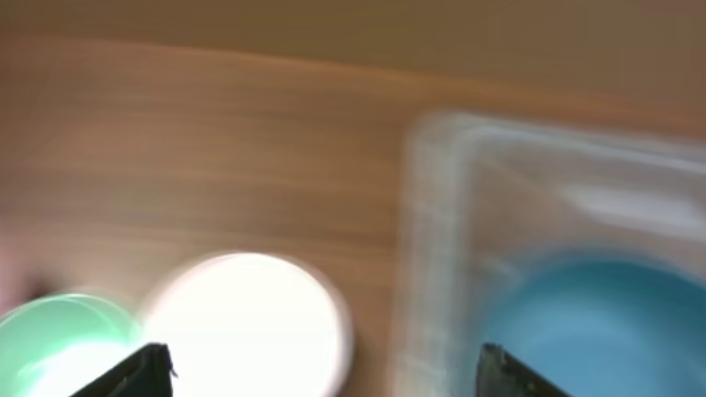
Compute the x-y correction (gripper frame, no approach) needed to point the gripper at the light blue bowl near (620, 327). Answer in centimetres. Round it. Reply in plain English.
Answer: The sideways and vertical offset from the gripper's axis to the light blue bowl near (620, 327) is 20 centimetres to the right and 13 centimetres down.
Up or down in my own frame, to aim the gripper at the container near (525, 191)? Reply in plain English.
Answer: For pointing at the container near (525, 191), the required vertical shift in the gripper's frame is down.
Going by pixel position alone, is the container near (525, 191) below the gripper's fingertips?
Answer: No.
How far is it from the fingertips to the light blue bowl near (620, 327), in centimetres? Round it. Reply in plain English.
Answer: Straight-line range from the fingertips to the light blue bowl near (620, 327): 29 centimetres.
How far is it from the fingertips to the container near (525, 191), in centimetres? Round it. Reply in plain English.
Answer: Straight-line range from the fingertips to the container near (525, 191): 25 centimetres.
